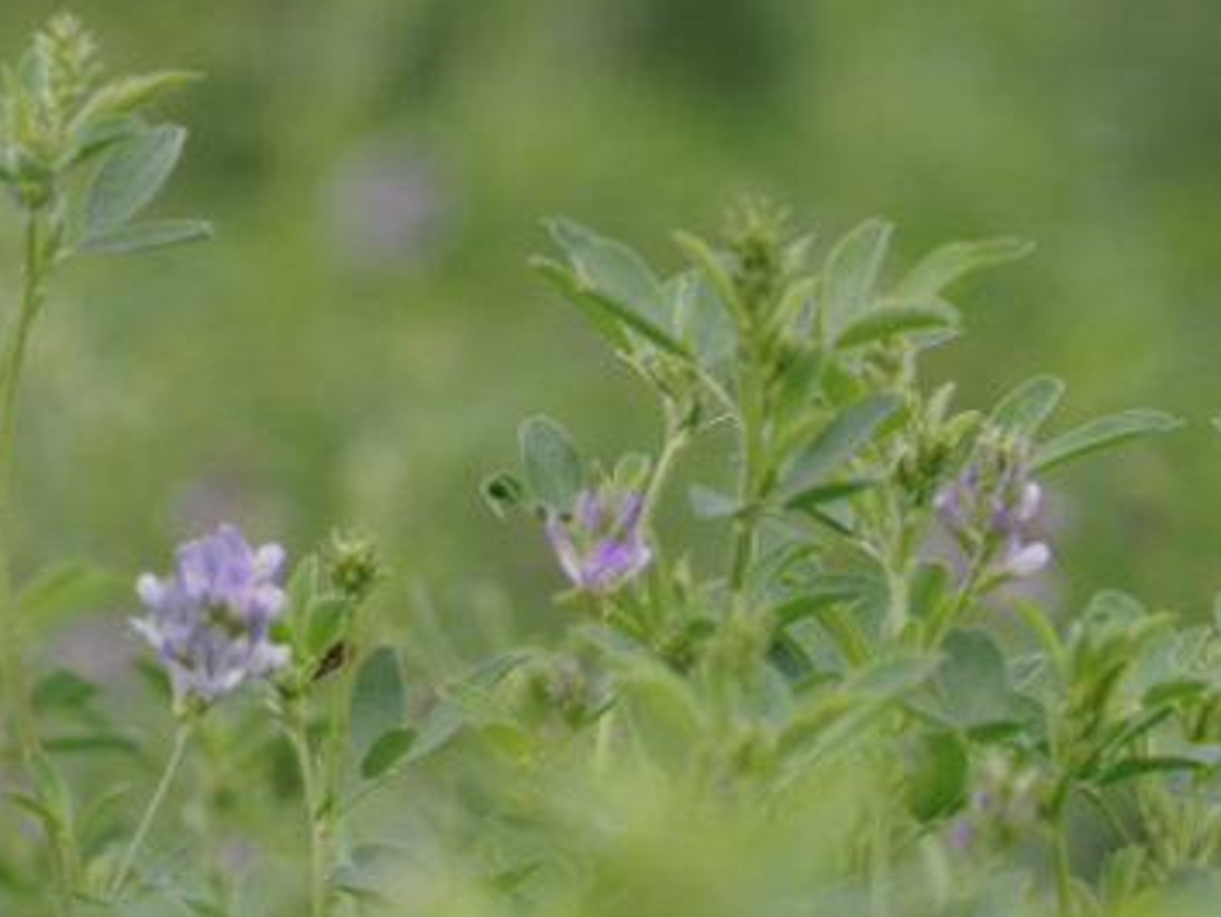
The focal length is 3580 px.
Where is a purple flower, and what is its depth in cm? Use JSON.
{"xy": [215, 615], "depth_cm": 50.0}
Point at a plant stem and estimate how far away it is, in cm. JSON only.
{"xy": [8, 587], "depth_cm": 48.4}
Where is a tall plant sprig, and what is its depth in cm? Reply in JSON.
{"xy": [60, 222], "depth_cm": 49.9}
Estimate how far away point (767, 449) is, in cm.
46.5
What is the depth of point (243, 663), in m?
0.50
